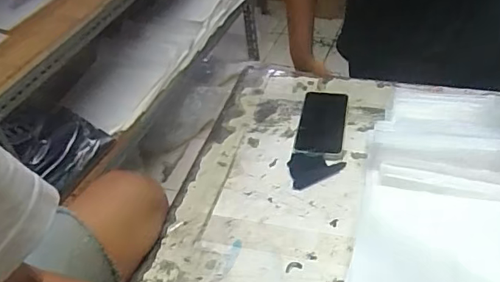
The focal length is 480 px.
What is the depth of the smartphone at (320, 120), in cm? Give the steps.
Edges: (325, 92), (317, 154)
True size across the line of sight ≈ 10.6 cm
Size in the image = √((325 - 317)² + (154 - 92)²) = 63 px
Depth = focal length · true size / size in the image = 480 · 10.6 / 63 = 80.8 cm
